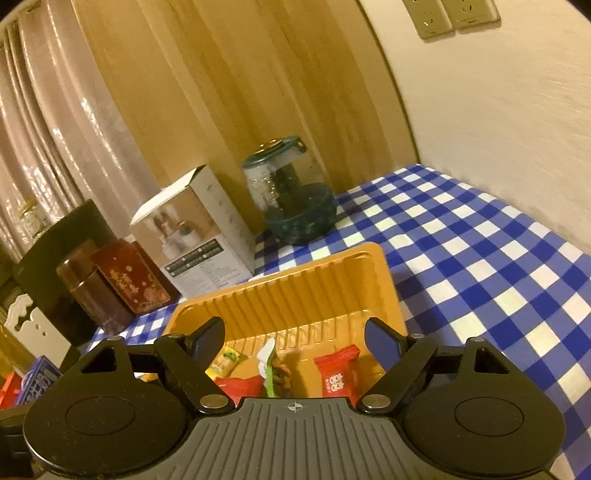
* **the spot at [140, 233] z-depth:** 0.390 m
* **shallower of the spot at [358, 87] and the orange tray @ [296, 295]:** the orange tray @ [296, 295]
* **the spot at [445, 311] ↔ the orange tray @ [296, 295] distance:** 0.161 m
